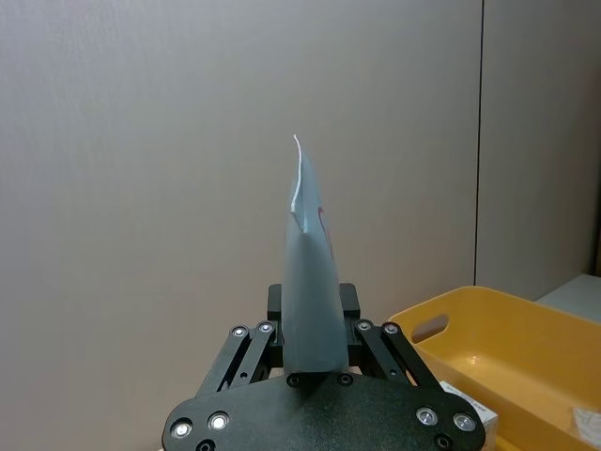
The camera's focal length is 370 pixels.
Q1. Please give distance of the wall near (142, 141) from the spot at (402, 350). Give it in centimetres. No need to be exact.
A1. 27 cm.

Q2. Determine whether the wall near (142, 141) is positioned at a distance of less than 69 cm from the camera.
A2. Yep.

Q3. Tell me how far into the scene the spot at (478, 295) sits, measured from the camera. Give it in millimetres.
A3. 567 mm.

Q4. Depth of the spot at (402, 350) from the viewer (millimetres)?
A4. 145 mm.

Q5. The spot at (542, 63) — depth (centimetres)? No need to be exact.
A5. 61 cm.

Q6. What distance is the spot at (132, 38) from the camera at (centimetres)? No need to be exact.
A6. 30 cm.

